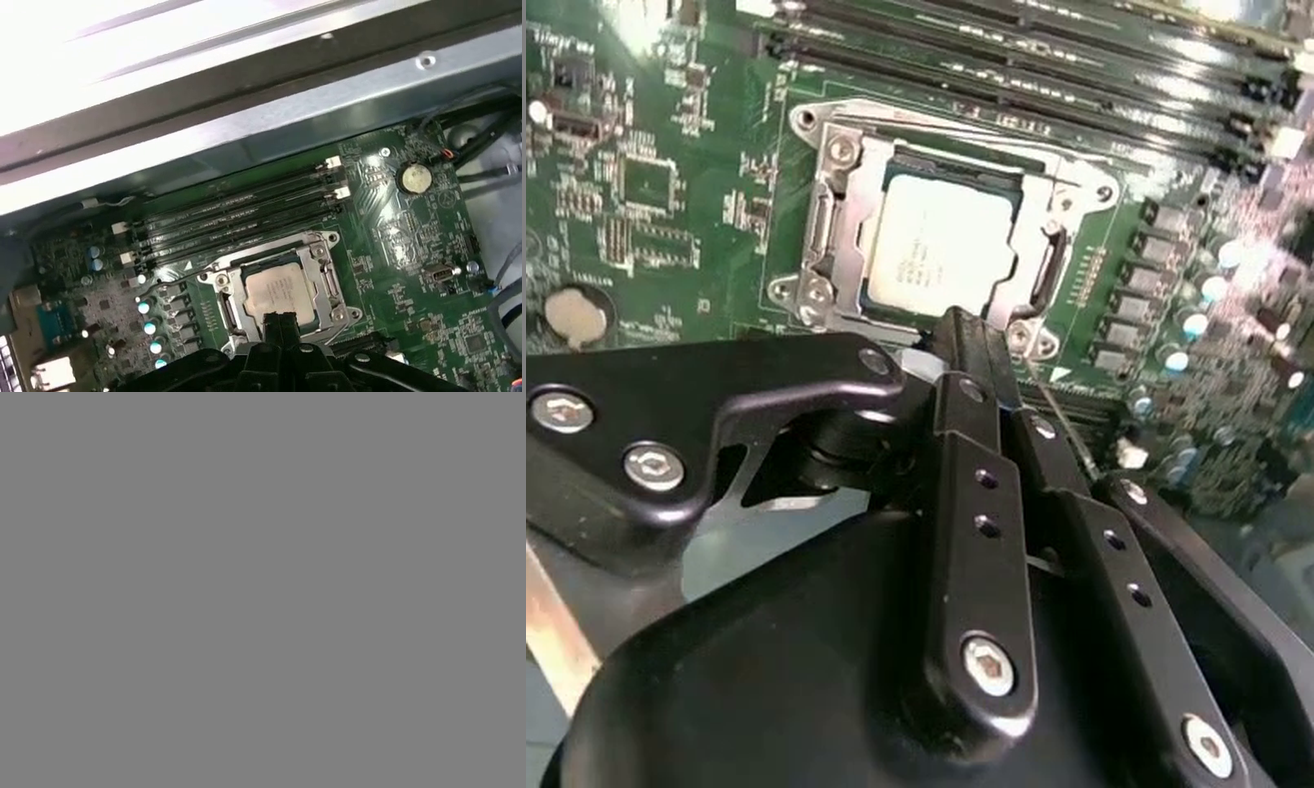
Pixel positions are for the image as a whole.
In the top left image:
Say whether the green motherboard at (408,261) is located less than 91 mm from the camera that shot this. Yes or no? no
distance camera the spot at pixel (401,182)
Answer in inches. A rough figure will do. 9 in
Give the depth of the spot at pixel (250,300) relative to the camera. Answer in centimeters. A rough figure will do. 22 cm
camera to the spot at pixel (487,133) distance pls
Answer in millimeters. 231 mm
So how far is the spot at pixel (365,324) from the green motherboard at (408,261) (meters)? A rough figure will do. 0.05 m
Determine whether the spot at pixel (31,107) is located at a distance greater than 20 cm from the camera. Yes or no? yes
